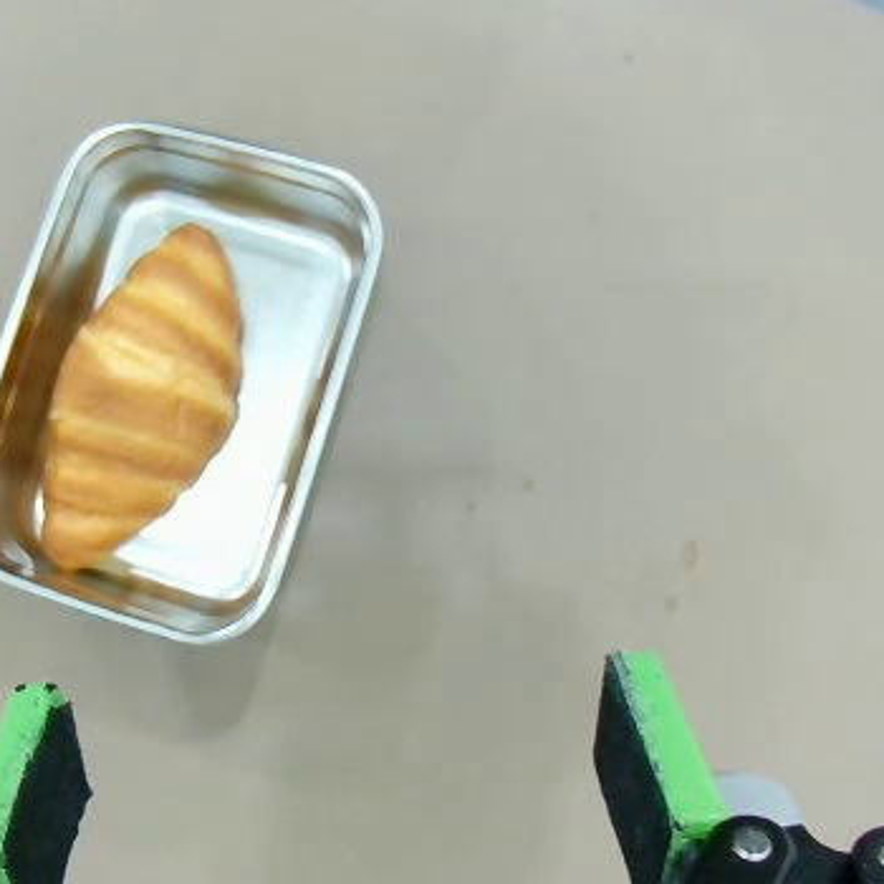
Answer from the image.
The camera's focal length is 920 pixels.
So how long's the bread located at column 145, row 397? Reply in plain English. 11.6 cm, roughly.
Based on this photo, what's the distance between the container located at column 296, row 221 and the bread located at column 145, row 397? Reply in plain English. My estimate is 10.7 cm.
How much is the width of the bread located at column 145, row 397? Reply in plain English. My estimate is 7.1 cm.
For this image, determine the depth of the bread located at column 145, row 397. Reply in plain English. Maybe 33.7 cm.
